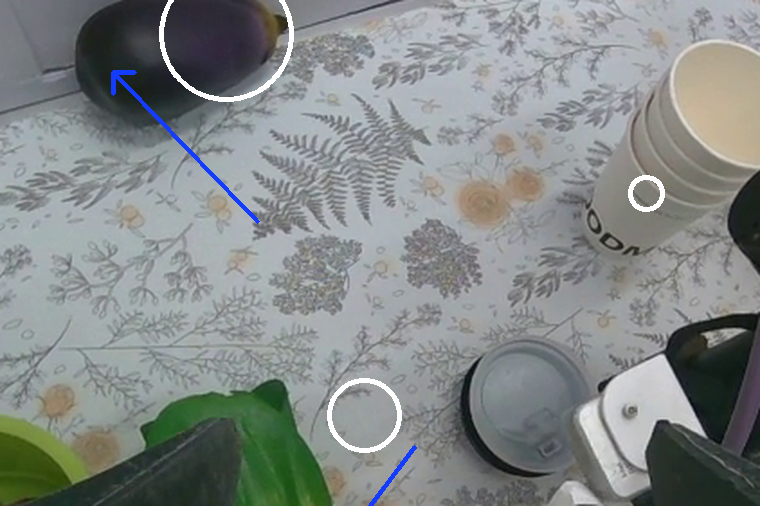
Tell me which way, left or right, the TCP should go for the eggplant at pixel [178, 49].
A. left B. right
A

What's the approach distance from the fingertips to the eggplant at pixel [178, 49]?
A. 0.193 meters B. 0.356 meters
B

